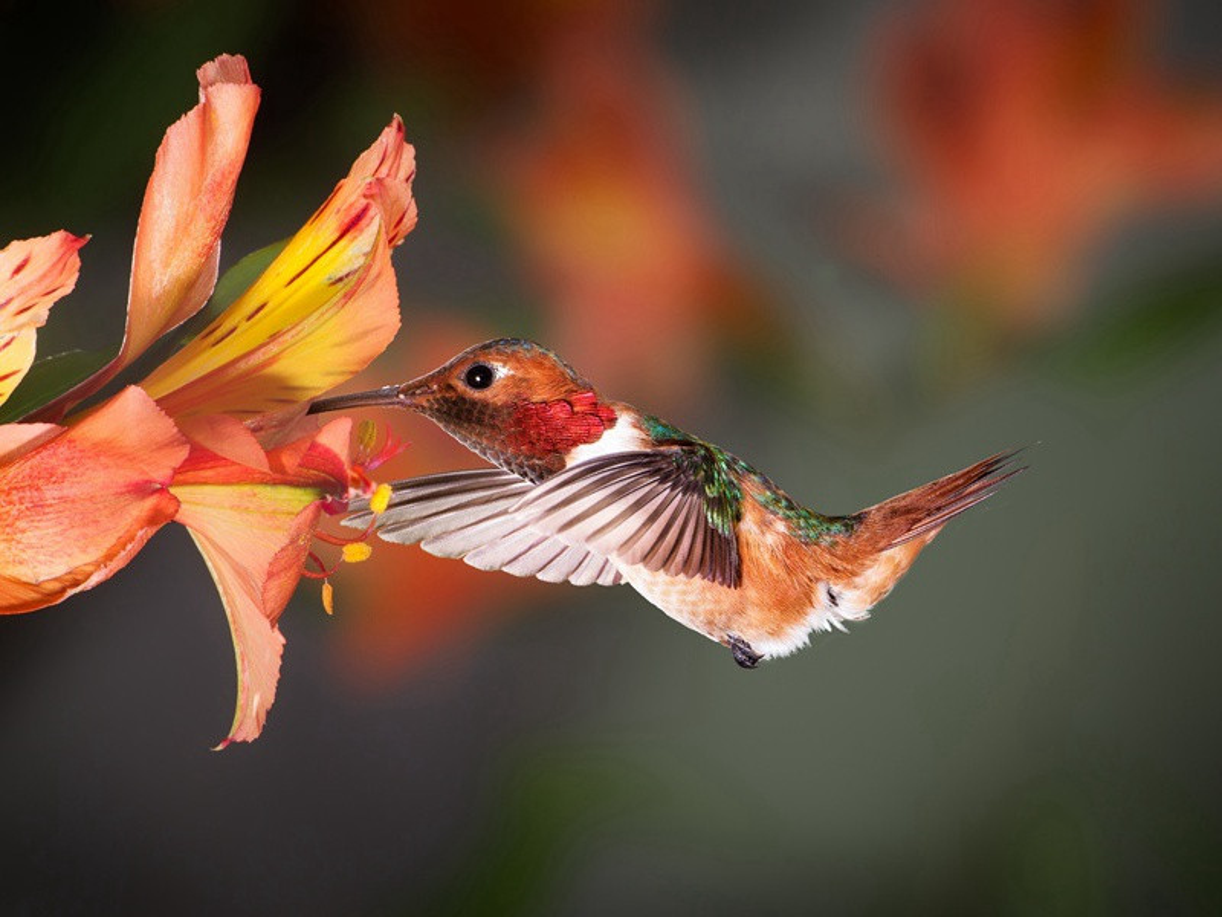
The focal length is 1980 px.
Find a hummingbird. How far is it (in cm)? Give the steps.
Pixel: (645, 503)
Endpoints: (309, 411), (901, 570)
Size in the image = √((901 - 309)² + (570 - 411)²) = 613 px
Physical size ≈ 7.3 cm
Depth = focal length · physical size / size in the image = 1980 · 7.3 / 613 = 23.6 cm
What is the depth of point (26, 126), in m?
0.305
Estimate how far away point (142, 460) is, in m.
0.165
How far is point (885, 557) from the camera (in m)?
0.256
